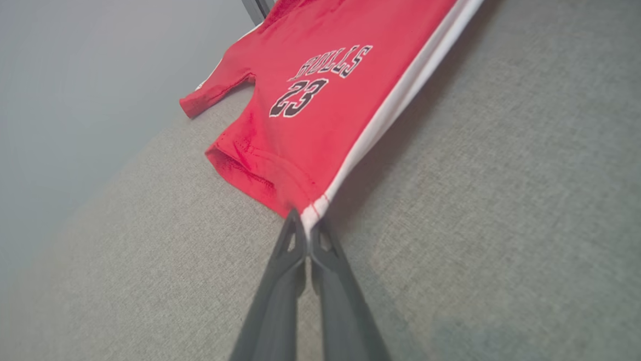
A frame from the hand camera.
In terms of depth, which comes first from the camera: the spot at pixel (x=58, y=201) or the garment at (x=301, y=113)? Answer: the garment at (x=301, y=113)
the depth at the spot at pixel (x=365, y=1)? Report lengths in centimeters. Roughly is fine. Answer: about 22 centimeters
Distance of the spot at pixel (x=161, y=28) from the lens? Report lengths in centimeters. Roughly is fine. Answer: about 48 centimeters
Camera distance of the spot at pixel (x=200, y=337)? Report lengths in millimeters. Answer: about 139 millimeters
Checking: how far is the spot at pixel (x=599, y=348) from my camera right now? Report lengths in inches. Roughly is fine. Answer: about 4 inches
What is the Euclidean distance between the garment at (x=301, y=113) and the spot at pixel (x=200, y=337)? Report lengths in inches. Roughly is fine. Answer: about 5 inches
